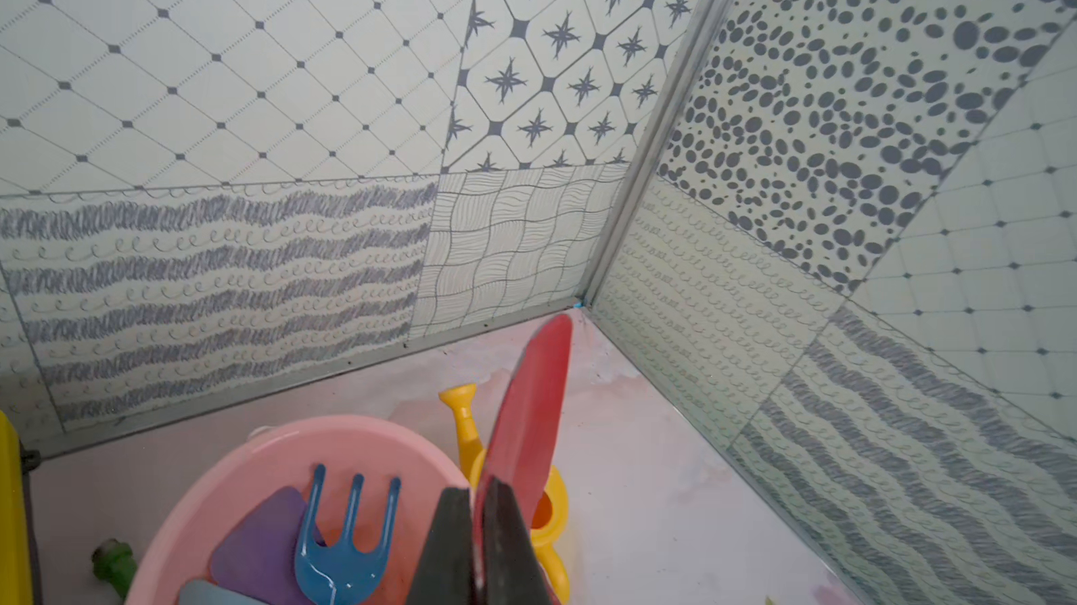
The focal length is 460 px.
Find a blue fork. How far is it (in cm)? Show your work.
Location: (336, 573)
Endpoints: (295, 558), (383, 574)
Size in pixels = sqrt((383 - 295)^2 + (574 - 558)^2) = 89 px
Real size ≈ 6.8 cm
Depth = focal length * real size / size in pixels = 460 * 6.8 / 89 = 35.1 cm
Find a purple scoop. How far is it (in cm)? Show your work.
Location: (255, 553)
Endpoints: (210, 570), (294, 561)
Size in pixels = sqrt((294 - 210)^2 + (570 - 561)^2) = 84 px
Real size ≈ 5.9 cm
Depth = focal length * real size / size in pixels = 460 * 5.9 / 84 = 32.3 cm
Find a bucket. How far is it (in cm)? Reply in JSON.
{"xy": [368, 446], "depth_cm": 36.4}
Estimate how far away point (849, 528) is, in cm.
60.7
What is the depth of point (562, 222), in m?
0.770
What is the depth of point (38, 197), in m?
0.368
